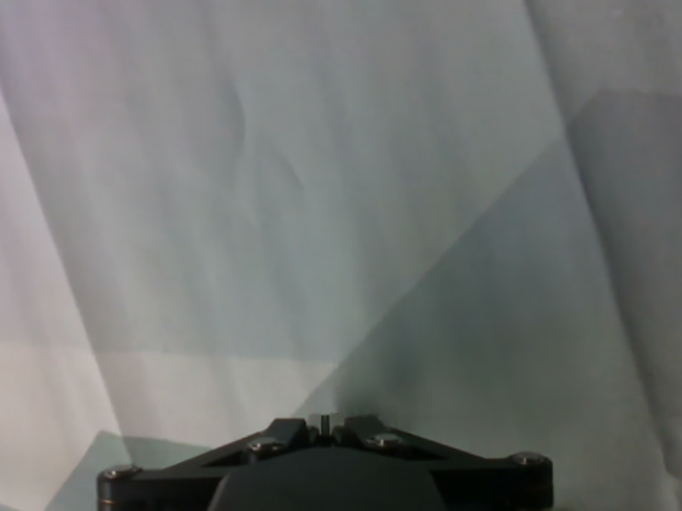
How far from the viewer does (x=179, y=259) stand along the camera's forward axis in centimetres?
27.8

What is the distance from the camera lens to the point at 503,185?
0.826 feet

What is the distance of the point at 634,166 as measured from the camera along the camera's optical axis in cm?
24.3

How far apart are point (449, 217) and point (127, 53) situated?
0.152m

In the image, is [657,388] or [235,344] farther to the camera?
[235,344]

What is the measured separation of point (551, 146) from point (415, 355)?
9.9cm

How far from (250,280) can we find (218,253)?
1.8cm

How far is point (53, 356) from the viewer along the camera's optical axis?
29.3 cm

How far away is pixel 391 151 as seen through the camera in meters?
0.258

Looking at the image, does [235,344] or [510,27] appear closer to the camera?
[510,27]

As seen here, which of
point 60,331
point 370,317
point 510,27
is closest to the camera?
point 510,27

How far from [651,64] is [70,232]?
0.247m

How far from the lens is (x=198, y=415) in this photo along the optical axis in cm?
28.5

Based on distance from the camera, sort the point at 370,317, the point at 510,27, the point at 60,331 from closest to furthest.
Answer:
the point at 510,27
the point at 370,317
the point at 60,331

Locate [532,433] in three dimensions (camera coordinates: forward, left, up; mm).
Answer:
(260, -77, -72)

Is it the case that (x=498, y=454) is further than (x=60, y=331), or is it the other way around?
(x=60, y=331)

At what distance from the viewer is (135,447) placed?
0.955 feet

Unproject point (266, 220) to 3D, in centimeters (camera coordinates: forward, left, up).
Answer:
(27.0, 3.1, 1.5)

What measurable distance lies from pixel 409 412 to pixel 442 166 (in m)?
0.102

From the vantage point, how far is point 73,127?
28.0 centimetres

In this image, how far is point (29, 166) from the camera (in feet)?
0.935

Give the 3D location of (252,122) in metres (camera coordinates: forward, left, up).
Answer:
(0.266, 0.037, 0.055)

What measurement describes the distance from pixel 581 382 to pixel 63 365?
0.737ft
